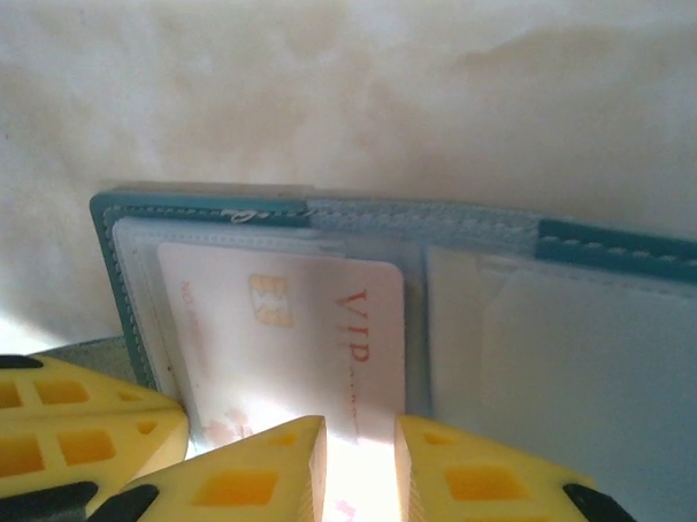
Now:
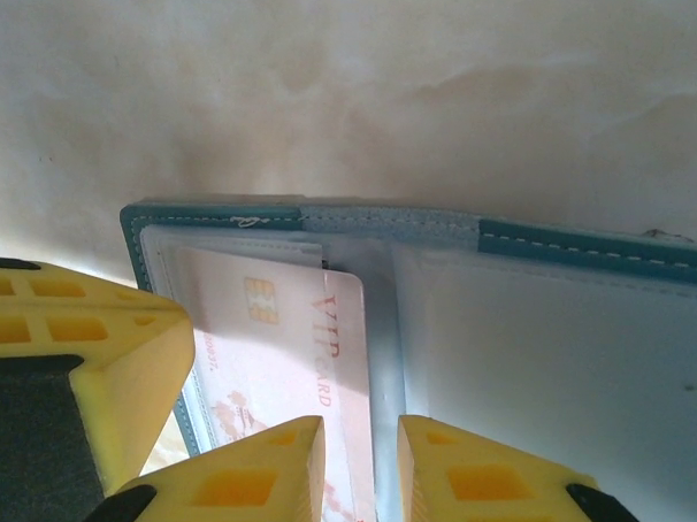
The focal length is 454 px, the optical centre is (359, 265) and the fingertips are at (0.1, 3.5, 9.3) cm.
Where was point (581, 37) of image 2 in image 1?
out of view
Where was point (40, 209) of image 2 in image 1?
out of view
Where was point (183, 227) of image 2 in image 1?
[165, 220]
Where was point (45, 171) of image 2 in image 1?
[0, 150]
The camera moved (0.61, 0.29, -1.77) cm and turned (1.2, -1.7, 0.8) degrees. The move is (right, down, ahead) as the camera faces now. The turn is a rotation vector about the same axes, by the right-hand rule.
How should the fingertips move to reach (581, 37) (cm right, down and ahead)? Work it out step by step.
Match in image 1: out of view, so can't triangulate
Estimated depth: about 7.4 cm
Right of the camera = (x - centre x) * depth / focal length = (581 - 359) * 7.4 / 454 = 3.6 cm
Down from the camera = (y - centre y) * depth / focal length = (37 - 265) * 7.4 / 454 = -3.7 cm
Offset = (right, down, depth) - fingertips = (3.6, -3.7, 7.4) - (0.1, 3.5, 9.3) = (3.5, -7.2, -1.9) cm
Between the fingers? no
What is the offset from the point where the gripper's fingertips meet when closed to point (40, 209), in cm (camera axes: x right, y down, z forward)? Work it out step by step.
Match in image 1: out of view, so can't triangulate
Estimated depth: about 14.5 cm
Right of the camera = (x - centre x) * depth / focal length = (40 - 359) * 14.5 / 454 = -10.2 cm
Down from the camera = (y - centre y) * depth / focal length = (209 - 265) * 14.5 / 454 = -1.8 cm
Offset = (right, down, depth) - fingertips = (-10.2, -1.8, 14.5) - (0.1, 3.5, 9.3) = (-10.3, -5.3, 5.2) cm
Between the fingers? no
